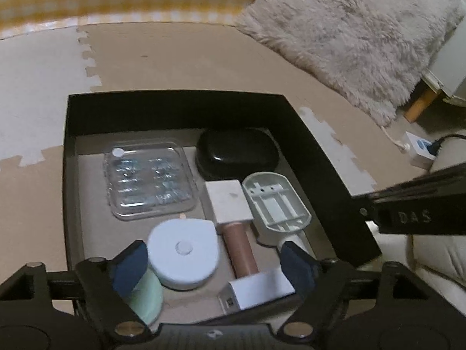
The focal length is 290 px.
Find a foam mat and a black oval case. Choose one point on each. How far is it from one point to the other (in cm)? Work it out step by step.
Foam mat: pixel (5, 99), depth ≈ 25.9 cm
Black oval case: pixel (237, 153), depth ≈ 25.1 cm
Difference across the image ≈ 27.5 cm
Depth difference = 25.9 − 25.1 = 0.8 cm
Total distance = √(difference across the image² + depth difference²) = √(27.5² + 0.8²) = 27.5 cm
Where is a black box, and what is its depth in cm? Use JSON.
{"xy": [176, 107], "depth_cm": 23.9}
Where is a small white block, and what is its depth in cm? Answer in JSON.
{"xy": [260, 290], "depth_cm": 16.9}
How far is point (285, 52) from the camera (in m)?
0.48
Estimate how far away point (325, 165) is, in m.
0.22
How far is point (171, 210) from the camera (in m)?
0.23
